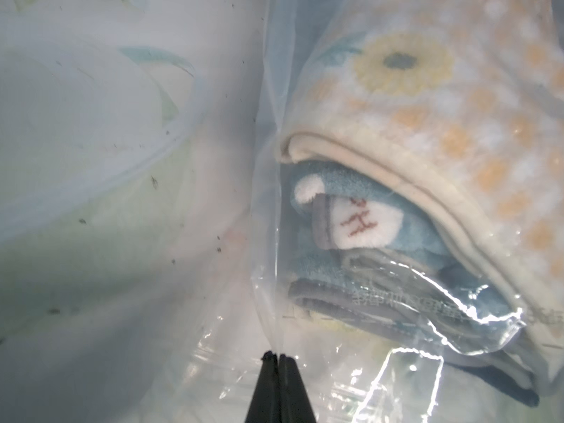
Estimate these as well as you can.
depth to the spot at [225, 213]:
18.3 centimeters.
the spot at [12, 365] observed depth:
10.9 centimeters.
depth reading for the spot at [485, 155]:
10.1 centimeters.
